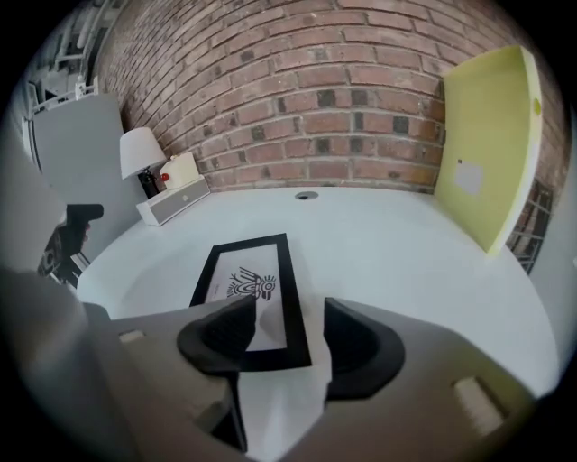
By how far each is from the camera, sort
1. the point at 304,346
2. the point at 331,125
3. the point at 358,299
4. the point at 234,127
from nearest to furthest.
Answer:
the point at 304,346
the point at 358,299
the point at 331,125
the point at 234,127

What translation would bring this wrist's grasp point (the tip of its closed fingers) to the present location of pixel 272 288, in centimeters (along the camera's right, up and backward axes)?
(-1.0, -0.3, -2.3)

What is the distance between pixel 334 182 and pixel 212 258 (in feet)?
1.145

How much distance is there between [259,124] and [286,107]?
8.8 cm

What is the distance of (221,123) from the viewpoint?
1.080ft

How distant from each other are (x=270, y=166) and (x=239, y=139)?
129mm

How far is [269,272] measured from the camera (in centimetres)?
14.6

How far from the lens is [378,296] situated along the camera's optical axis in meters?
0.116

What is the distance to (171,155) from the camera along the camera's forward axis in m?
0.443

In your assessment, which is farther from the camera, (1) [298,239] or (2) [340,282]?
(1) [298,239]

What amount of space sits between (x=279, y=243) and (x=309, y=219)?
8.9 cm

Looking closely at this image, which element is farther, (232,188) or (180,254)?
(232,188)

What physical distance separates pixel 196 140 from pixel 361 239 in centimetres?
58.9

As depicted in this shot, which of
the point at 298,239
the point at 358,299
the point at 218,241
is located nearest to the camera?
the point at 358,299

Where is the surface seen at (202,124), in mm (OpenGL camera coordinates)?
(-294, 361, -341)

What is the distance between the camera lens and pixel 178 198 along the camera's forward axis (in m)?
0.372

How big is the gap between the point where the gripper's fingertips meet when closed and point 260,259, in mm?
68

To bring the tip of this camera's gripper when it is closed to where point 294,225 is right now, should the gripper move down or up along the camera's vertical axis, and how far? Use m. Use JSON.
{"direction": "up", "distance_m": 0.066}

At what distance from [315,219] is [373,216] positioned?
0.109 metres

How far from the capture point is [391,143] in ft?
0.833

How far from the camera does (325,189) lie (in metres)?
0.354

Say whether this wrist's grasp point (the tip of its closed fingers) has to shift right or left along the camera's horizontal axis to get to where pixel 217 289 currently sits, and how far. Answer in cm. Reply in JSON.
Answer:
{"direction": "left", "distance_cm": 7.2}

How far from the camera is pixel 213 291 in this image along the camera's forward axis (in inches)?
5.11

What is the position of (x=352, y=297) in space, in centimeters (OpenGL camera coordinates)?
(6.3, -6.5, -12.1)

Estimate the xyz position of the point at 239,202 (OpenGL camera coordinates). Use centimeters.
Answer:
(-14.0, 8.3, -36.0)

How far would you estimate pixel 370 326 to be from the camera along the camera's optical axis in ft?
0.160

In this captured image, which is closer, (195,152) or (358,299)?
(358,299)
